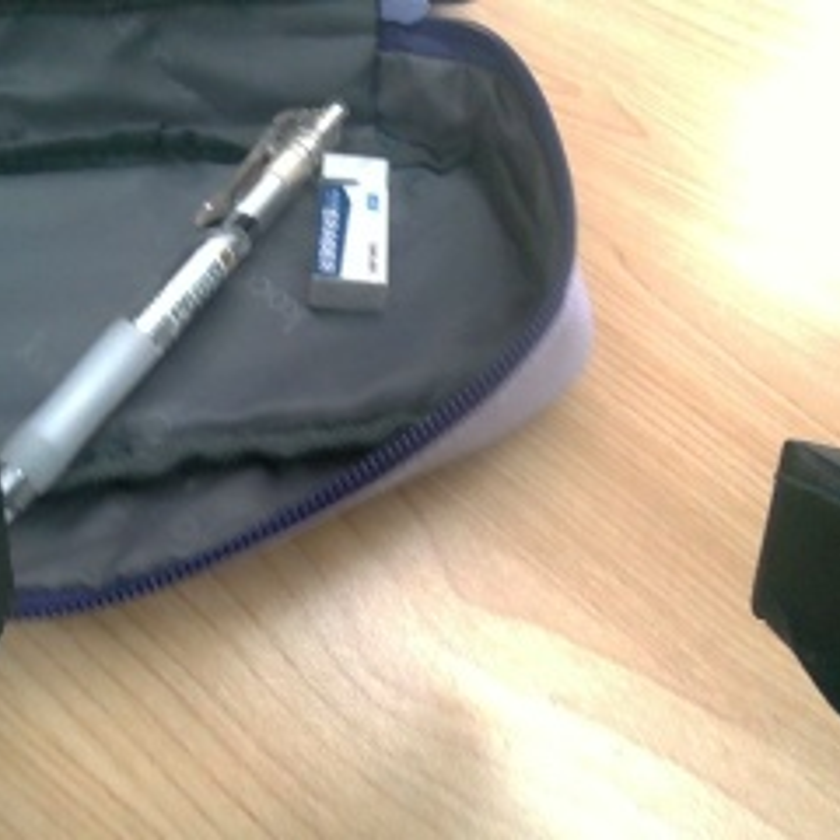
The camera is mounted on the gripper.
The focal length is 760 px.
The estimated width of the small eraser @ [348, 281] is 16 millimeters.
